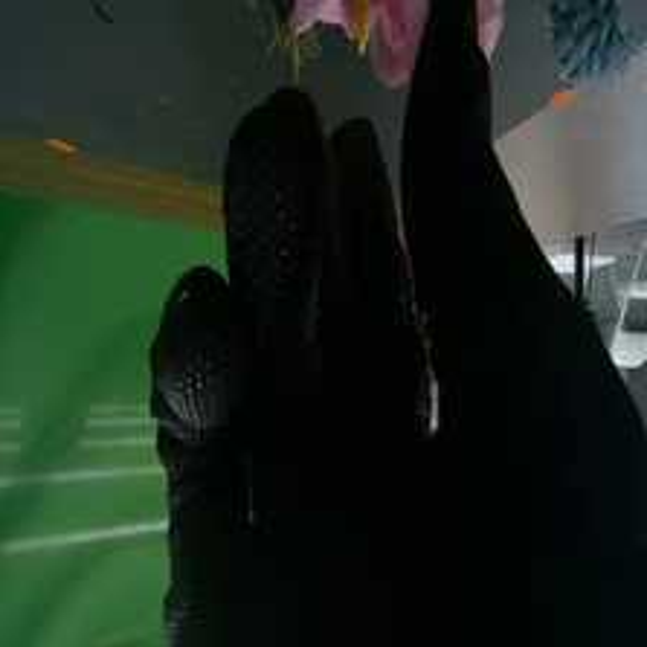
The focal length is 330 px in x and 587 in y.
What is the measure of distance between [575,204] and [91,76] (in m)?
0.42

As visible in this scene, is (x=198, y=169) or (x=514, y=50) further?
(x=198, y=169)

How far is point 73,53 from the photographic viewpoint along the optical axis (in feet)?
0.60

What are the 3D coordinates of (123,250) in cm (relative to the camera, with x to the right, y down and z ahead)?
(-26.6, -5.4, 43.4)

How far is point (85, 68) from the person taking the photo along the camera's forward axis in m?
0.19

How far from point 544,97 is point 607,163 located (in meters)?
0.12

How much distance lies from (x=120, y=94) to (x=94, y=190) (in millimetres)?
162

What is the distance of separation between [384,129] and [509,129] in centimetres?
8.7

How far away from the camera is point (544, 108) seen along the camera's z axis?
20.9cm

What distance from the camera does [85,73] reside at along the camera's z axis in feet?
0.65

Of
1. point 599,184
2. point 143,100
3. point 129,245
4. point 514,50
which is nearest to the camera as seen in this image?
point 514,50

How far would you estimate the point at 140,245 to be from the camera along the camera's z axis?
44.3cm

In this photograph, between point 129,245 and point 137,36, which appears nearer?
point 137,36

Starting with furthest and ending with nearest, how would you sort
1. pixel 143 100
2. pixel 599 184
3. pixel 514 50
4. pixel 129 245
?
pixel 129 245, pixel 599 184, pixel 143 100, pixel 514 50

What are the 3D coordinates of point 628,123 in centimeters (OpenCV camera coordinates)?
(20.8, -7.7, 22.2)

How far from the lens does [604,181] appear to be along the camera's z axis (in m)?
0.29

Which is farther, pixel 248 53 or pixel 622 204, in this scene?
pixel 622 204

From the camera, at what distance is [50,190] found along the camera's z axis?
33.9cm

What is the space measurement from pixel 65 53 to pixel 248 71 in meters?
0.10

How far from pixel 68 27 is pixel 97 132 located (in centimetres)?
8.6

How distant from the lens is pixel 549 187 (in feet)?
0.98

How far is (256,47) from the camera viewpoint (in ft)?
0.58

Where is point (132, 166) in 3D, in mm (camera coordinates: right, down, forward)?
(-171, -79, 291)
